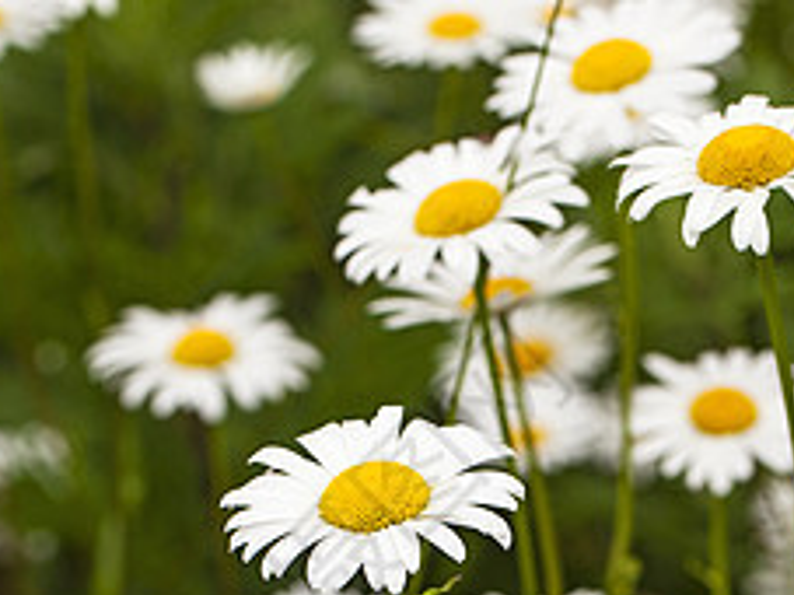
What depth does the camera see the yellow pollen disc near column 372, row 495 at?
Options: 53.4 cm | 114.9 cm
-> 53.4 cm
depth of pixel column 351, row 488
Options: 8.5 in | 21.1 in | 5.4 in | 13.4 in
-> 21.1 in
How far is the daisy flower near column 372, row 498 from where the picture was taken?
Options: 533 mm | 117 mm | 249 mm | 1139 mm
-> 533 mm
